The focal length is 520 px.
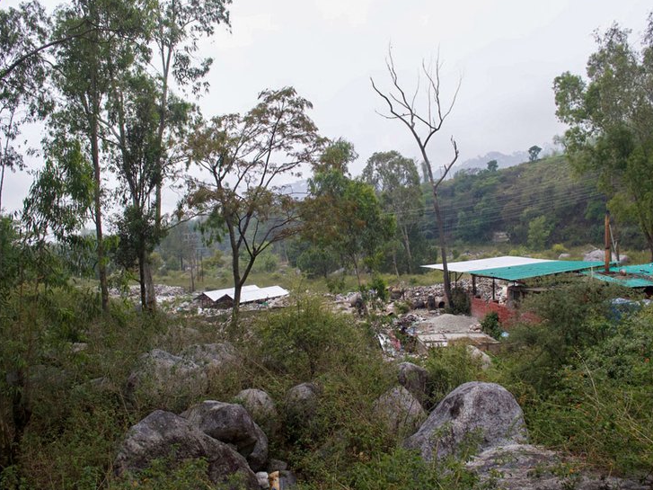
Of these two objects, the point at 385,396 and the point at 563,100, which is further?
the point at 563,100

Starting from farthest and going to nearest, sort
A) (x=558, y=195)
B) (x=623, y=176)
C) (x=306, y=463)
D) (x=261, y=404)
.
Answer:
(x=558, y=195)
(x=623, y=176)
(x=261, y=404)
(x=306, y=463)

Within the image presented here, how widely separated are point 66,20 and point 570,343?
11724 millimetres

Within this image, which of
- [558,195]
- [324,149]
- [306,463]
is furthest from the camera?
[558,195]

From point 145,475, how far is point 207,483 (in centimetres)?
53

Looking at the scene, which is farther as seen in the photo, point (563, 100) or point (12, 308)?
point (563, 100)

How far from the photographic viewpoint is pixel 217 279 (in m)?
42.1

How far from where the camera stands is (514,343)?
24.0 feet

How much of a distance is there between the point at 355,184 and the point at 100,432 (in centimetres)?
1642

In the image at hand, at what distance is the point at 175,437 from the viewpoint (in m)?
4.76

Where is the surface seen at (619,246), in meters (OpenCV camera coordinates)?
(21.10, 0.13, 36.53)

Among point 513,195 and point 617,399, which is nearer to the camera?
point 617,399

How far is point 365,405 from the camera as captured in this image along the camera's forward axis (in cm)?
556

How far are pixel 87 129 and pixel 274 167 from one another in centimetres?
412

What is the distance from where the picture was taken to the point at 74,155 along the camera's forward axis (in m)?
5.35

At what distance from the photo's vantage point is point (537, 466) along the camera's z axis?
318 cm

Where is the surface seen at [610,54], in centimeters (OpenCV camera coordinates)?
(1116, -749, 1992)

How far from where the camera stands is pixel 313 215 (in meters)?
11.8

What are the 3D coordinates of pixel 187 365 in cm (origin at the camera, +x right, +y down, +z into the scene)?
(-178, 154, 670)

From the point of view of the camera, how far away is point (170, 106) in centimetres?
1342

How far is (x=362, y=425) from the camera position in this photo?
520cm

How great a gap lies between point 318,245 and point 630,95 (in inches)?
578

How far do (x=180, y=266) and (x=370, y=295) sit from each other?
42.2 metres
